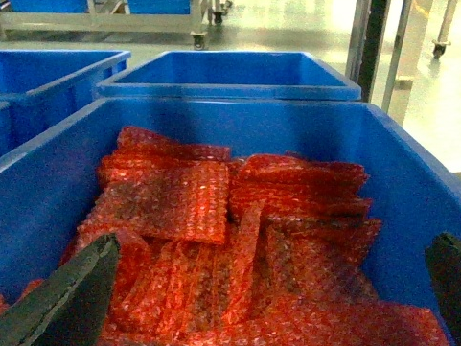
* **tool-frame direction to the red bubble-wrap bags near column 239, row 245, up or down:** down
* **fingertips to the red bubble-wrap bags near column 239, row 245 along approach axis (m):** 0.18
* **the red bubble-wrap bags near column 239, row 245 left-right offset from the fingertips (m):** left: 0.01
